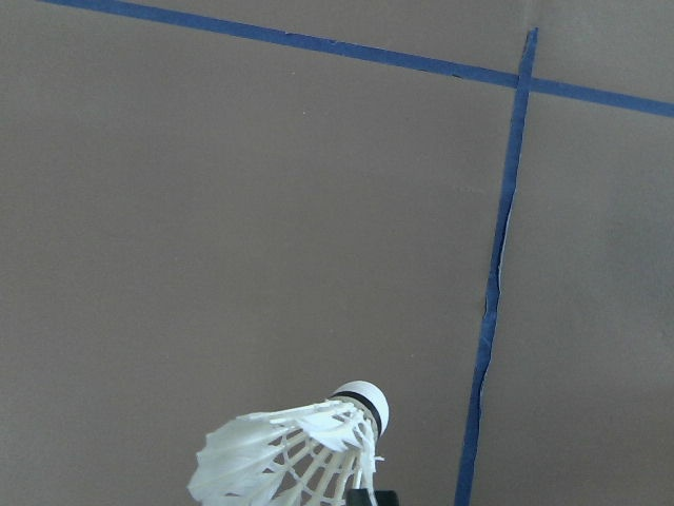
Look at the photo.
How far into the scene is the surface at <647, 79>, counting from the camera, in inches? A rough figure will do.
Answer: about 14 in
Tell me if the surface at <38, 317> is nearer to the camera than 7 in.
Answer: no
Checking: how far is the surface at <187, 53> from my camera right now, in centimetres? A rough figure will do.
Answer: about 34 cm
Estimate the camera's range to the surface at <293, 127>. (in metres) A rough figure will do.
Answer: about 0.34 m
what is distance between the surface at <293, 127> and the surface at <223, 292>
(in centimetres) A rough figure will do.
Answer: about 12 cm
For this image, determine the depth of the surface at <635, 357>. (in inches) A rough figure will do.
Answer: about 13 in
